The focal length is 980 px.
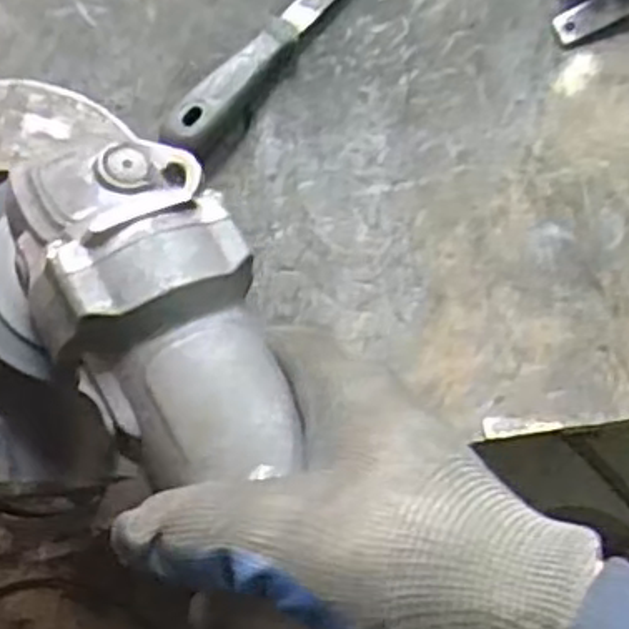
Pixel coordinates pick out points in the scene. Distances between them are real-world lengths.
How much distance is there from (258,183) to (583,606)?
451 millimetres

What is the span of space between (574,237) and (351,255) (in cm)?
13.9

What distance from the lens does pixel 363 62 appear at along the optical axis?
0.666 metres

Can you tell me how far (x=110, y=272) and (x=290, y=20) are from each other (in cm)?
41.2

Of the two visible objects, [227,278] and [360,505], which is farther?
[227,278]

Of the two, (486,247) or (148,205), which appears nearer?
(148,205)

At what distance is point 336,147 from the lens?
25.78 inches

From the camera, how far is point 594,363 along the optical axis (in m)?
0.603

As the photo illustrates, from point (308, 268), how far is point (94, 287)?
1.123 ft

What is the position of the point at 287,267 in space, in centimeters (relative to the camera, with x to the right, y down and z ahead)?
(-1.8, -2.9, 62.6)

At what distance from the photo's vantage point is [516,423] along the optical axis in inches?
23.31

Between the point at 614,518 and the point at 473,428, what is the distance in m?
0.195

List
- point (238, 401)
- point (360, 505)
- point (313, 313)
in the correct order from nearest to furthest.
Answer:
point (360, 505)
point (238, 401)
point (313, 313)

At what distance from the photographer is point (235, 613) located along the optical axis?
0.282m

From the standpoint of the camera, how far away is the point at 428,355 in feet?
2.008

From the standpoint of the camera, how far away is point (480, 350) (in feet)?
2.006

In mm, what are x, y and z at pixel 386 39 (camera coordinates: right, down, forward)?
(46, -177, 671)

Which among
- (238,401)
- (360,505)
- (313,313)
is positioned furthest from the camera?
(313,313)

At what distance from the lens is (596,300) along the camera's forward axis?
0.617 metres

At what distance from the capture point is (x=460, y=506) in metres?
0.252

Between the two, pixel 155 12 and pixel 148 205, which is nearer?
pixel 148 205

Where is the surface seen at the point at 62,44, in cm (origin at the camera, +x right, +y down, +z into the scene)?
(-16.7, -17.6, 66.4)

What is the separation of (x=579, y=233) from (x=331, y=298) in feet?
0.522
